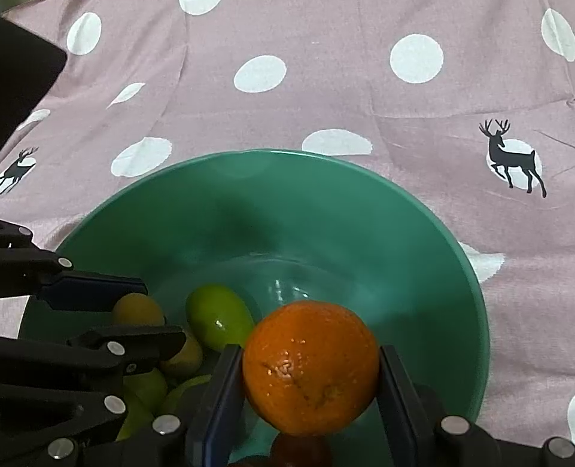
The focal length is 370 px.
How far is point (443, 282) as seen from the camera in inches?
6.12

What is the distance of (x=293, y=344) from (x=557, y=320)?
0.750 ft

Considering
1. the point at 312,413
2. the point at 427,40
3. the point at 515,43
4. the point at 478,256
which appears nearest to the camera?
the point at 312,413

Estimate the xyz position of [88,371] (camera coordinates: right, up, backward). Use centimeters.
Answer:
(-6.3, -4.1, -9.7)

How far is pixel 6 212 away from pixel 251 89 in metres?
0.327

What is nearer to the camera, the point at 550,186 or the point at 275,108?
the point at 550,186

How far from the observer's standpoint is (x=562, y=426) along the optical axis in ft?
0.506

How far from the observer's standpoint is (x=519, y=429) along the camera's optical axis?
0.156m

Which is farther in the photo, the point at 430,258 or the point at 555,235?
the point at 555,235

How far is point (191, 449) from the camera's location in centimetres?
6.6

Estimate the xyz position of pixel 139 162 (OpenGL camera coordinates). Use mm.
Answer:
(-152, 74, -351)

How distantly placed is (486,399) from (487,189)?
0.698 ft

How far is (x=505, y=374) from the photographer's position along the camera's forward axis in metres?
0.181

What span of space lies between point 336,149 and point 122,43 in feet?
1.308

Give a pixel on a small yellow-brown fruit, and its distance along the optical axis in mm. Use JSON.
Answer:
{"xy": [136, 310], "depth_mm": 152}

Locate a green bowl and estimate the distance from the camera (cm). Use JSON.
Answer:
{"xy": [430, 255], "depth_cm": 16.4}

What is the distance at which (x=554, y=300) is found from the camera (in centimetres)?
22.0

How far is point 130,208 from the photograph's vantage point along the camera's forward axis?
198 mm

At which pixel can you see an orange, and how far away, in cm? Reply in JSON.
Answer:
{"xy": [310, 368], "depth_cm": 9.3}

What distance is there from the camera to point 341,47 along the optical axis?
1.420 feet
